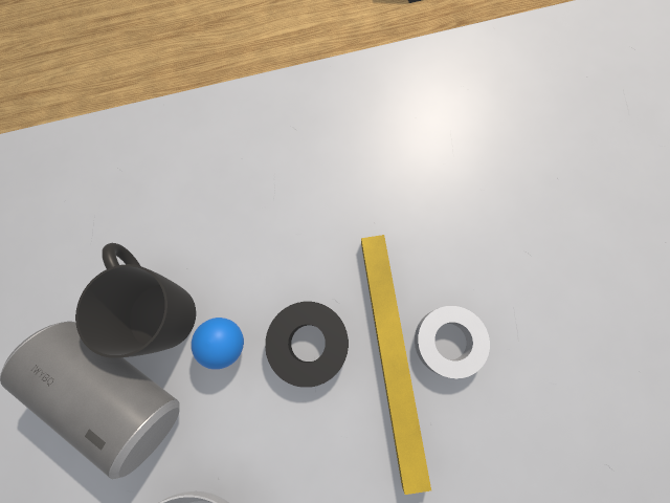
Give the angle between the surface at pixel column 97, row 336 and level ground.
88 degrees

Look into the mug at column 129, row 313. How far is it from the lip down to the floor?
62 mm

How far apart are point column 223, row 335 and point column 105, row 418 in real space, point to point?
97 mm

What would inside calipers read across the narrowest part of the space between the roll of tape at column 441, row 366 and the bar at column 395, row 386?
11 mm

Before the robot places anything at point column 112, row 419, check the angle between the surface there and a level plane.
17 degrees

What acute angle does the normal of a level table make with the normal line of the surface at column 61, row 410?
12 degrees

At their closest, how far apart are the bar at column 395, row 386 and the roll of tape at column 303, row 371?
26 mm

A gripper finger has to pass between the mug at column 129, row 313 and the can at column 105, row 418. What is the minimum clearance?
6 mm

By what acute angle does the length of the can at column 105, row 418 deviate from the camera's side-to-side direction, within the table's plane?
34 degrees

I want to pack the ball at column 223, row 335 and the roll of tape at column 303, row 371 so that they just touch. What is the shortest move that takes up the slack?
19 mm

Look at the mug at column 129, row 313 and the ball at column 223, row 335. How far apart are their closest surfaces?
11 mm

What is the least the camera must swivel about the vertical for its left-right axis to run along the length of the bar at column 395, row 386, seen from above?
82 degrees

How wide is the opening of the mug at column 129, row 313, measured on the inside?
67 mm

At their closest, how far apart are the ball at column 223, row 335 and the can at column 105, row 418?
32 mm

